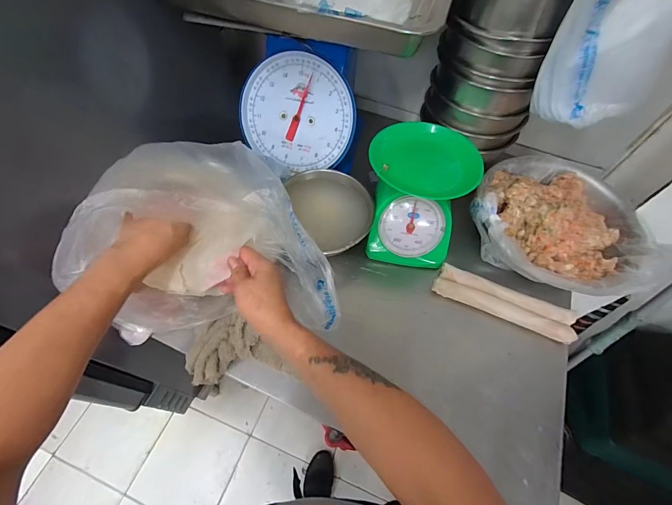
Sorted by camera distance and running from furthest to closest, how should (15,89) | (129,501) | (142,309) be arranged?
(129,501) → (15,89) → (142,309)

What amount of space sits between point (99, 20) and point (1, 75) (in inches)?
10.06

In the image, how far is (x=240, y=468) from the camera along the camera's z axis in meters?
1.13

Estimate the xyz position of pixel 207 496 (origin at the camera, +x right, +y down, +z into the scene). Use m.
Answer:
(-0.439, 0.834, 1.094)

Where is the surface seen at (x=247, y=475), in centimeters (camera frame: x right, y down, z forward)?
(-30.8, 77.9, 111.8)

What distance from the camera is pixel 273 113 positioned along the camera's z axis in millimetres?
573

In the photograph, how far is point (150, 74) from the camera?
23.05 inches

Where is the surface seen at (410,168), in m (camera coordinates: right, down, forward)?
(0.113, -0.127, 0.485)

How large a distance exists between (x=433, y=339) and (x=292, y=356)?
273 mm

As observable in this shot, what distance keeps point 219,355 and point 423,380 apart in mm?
311

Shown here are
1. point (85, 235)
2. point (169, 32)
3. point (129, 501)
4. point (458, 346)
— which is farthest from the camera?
point (129, 501)

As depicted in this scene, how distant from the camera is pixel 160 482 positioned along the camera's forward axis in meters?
1.12

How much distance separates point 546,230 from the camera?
50.4 cm

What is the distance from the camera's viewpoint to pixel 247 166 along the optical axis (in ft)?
1.52

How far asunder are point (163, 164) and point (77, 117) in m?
0.52

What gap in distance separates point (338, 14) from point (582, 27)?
0.28 m

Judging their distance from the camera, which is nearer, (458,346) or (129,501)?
(458,346)

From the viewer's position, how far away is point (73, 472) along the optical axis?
112.8 centimetres

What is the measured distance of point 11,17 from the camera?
1.977ft

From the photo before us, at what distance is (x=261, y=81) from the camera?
0.55 m

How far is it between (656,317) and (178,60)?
1.48m

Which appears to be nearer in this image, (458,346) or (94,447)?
(458,346)
